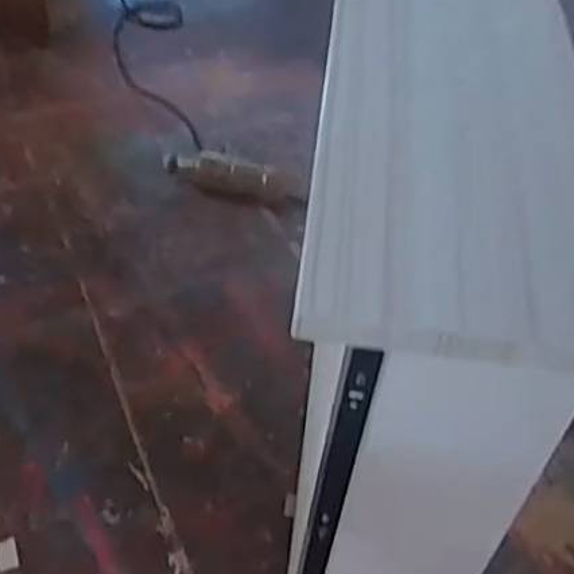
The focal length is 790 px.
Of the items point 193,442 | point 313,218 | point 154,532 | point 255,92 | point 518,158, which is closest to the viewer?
point 313,218

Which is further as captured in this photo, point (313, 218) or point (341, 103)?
point (341, 103)

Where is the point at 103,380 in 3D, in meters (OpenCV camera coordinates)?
(-0.235, 0.120, 1.000)

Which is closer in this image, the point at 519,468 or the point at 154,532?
the point at 519,468

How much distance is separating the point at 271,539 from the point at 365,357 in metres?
0.457

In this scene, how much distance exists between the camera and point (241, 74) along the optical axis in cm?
161.3

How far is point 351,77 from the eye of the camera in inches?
22.96

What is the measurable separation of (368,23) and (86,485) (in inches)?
22.37

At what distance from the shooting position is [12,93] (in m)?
1.516

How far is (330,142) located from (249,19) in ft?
4.520

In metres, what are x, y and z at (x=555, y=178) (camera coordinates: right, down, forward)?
(0.166, -0.065, 0.507)

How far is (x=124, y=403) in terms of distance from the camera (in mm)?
977

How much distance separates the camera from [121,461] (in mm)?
915

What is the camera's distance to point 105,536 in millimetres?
839

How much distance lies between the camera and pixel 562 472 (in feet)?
3.094

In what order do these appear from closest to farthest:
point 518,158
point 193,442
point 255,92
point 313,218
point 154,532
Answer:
point 313,218 < point 518,158 < point 154,532 < point 193,442 < point 255,92

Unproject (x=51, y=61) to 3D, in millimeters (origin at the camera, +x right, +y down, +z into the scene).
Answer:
(-462, -438, 1605)

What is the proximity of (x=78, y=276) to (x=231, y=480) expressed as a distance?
1.371ft

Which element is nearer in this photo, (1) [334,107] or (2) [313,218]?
(2) [313,218]

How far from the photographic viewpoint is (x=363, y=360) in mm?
462

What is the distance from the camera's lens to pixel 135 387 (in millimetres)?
1002

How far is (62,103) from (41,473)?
0.847m

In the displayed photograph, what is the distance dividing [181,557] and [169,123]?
874 millimetres
